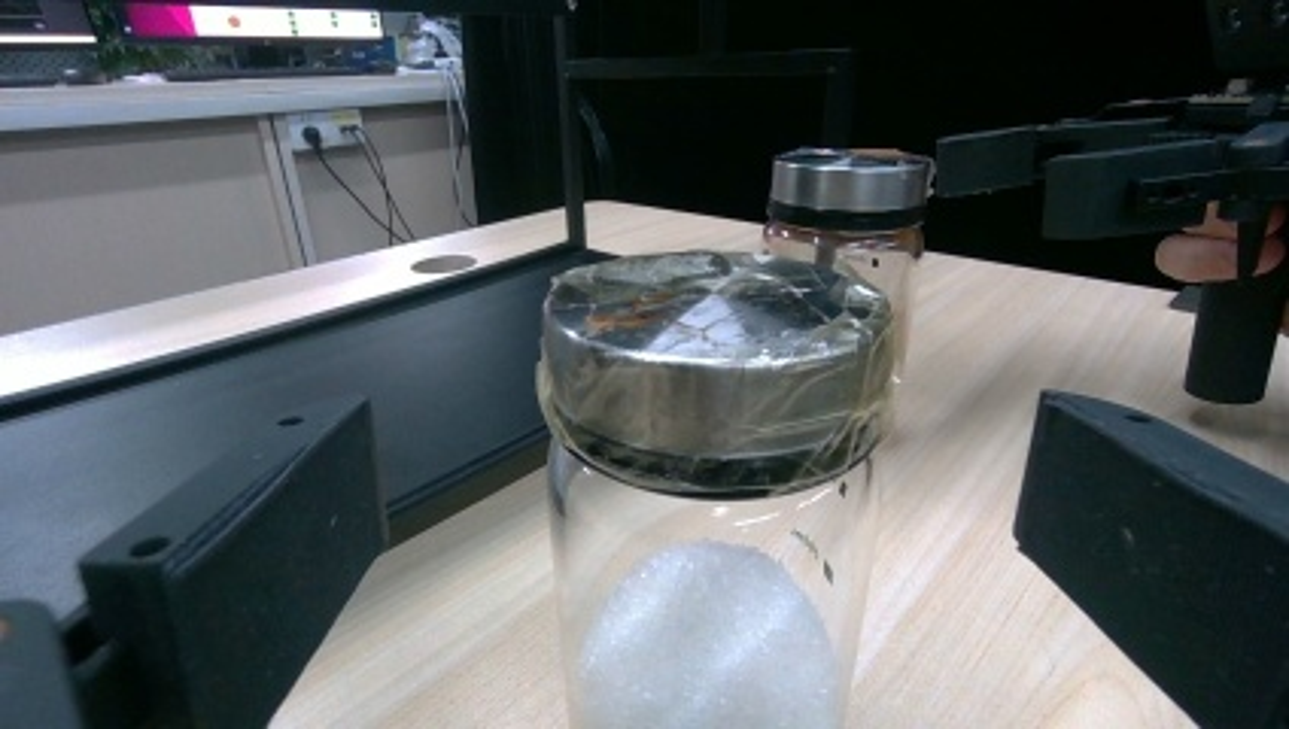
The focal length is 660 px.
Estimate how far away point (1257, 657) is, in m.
0.063
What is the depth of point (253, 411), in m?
0.294
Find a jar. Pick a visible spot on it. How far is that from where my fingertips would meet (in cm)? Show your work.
Where the fingertips would meet: pixel (700, 409), depth ~ 11.4 cm
Jar: pixel (712, 372), depth ~ 9.0 cm
Ahead = object depth - fingertip depth = 9.0 - 11.4 = -2.4 cm
Right of the fingertips ~ 0.0 cm
Down from the fingertips ~ -0.7 cm
Straight-line distance = sqrt(ahead**2 + right**2 + down**2) = sqrt((-2.4)**2 + 0.0**2 + (-0.7)**2) = 2.5 cm
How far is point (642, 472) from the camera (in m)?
0.099
